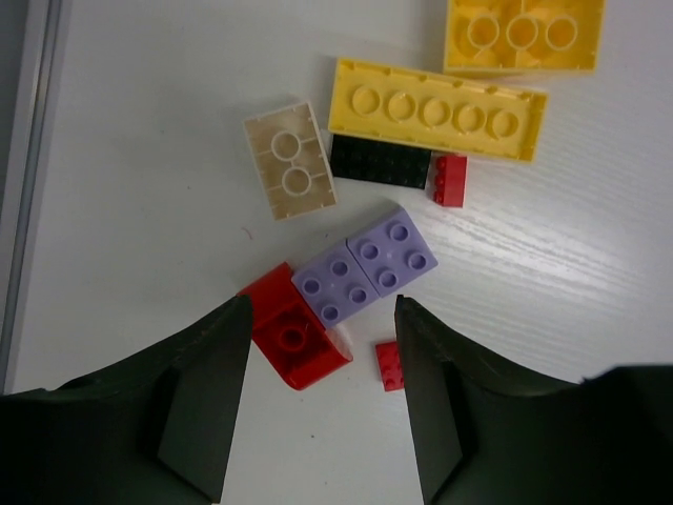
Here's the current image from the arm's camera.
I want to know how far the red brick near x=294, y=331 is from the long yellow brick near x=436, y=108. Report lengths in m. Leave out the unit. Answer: 0.12
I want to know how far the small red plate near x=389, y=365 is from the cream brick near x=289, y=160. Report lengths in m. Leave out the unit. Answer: 0.12
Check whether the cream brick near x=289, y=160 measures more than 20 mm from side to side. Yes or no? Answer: Yes.
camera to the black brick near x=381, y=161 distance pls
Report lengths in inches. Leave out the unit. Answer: 8
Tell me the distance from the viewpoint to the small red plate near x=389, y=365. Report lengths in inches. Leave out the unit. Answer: 9
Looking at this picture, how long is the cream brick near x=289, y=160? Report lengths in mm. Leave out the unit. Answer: 46
